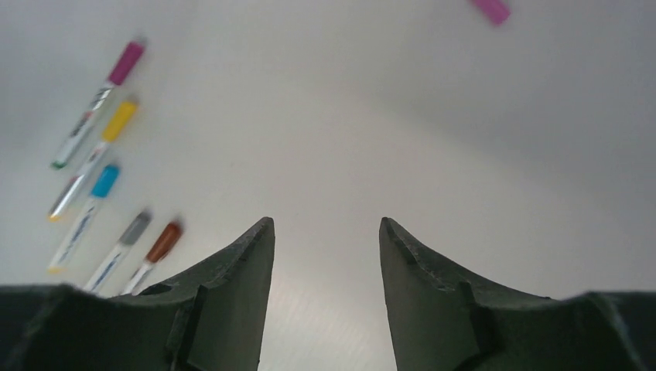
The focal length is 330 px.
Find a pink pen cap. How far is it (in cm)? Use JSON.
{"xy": [135, 48], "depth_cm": 28.4}
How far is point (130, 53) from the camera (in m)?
0.28
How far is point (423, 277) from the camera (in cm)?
8.4
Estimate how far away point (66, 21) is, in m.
0.31
